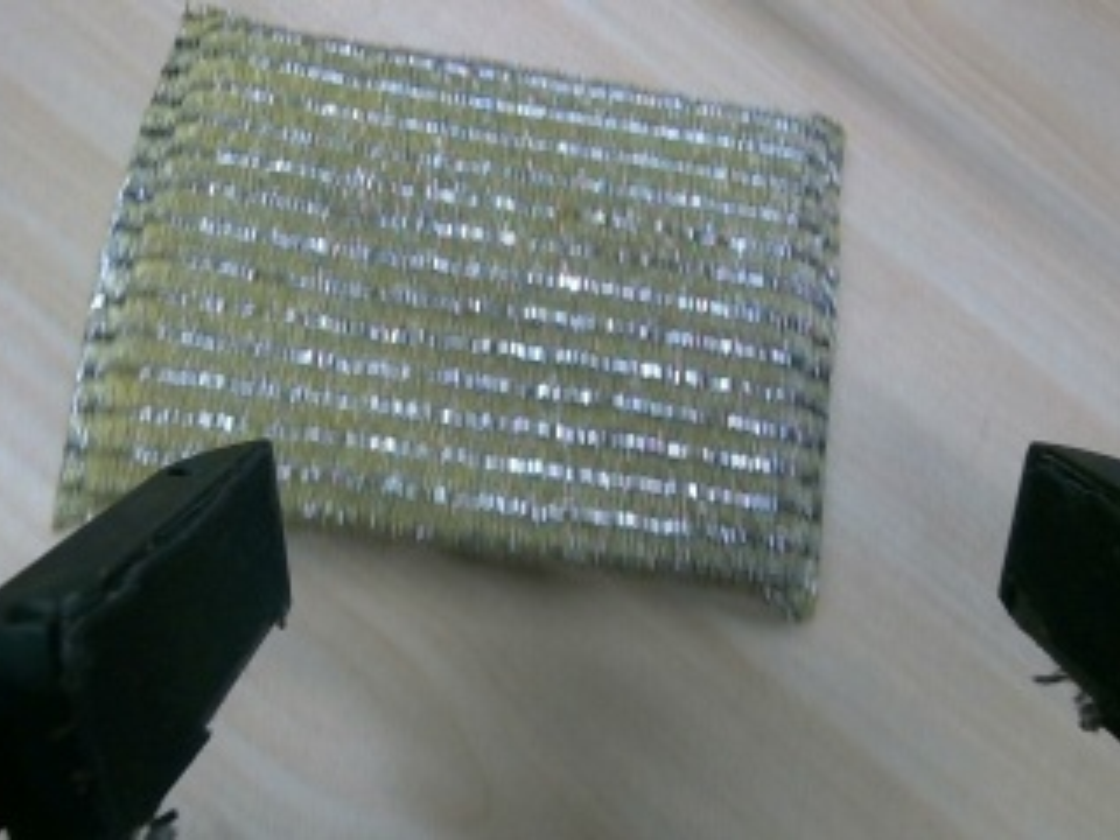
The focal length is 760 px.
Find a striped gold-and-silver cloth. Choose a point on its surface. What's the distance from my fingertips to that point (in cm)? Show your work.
Where the fingertips would meet: at (636, 463), depth: about 11.2 cm
Striped gold-and-silver cloth: at (470, 278), depth: about 13.8 cm
Forward = object depth - fingertip depth = 13.8 - 11.2 = 2.6 cm
Right of the fingertips: about -2.8 cm
Down from the fingertips: about -3.2 cm
Total distance = sqrt(forward^2 + right^2 + down^2) = sqrt(2.6^2 + (-2.8)^2 + (-3.2)^2) = 5.0 cm
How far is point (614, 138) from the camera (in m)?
0.15
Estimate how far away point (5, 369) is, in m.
0.13
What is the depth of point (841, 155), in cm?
15.6
